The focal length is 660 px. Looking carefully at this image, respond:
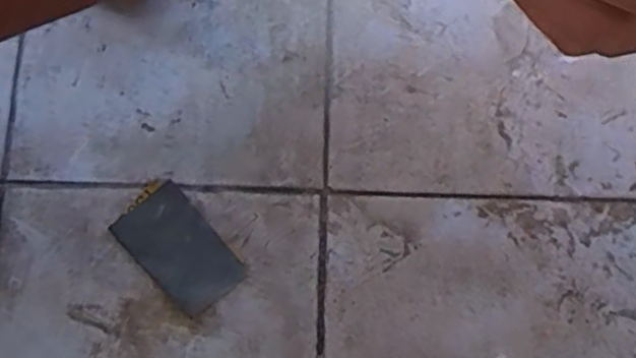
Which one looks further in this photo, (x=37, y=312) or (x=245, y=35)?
(x=245, y=35)

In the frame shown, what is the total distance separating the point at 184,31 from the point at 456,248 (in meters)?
0.34

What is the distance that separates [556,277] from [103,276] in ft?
1.35

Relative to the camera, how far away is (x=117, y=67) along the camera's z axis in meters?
0.64

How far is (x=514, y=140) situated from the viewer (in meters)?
0.62

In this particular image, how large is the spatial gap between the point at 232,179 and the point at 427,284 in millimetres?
204

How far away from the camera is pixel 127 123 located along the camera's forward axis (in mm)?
628

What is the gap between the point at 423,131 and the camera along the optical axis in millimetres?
625

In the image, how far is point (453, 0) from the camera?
65.5 cm

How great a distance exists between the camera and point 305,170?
0.62 meters

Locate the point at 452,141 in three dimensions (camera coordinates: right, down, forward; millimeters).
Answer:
(127, -35, 622)

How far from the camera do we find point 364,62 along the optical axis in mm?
640

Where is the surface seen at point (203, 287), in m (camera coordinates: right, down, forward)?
(-0.102, 0.096, 0.585)

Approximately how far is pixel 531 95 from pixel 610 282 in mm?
188

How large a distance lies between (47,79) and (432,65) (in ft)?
1.24

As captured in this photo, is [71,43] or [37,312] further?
[71,43]

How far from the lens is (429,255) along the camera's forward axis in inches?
23.57

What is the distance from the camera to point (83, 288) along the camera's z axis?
59.3 centimetres

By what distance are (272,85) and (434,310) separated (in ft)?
0.85

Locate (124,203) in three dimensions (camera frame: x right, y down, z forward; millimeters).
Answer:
(-180, 23, 611)
